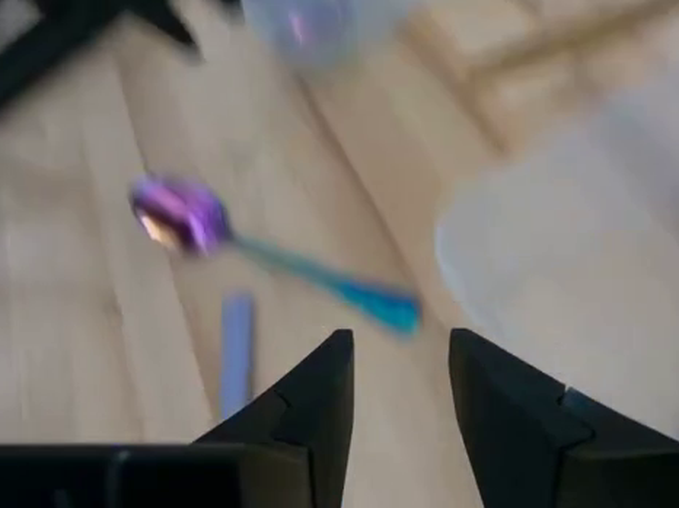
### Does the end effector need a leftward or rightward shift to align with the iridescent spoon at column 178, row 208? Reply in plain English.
Relative to the gripper, the iridescent spoon is on the left.

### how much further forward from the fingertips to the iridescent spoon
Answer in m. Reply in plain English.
In the pointing direction, the distance still to close between the jaws and the iridescent spoon is 0.188 m.

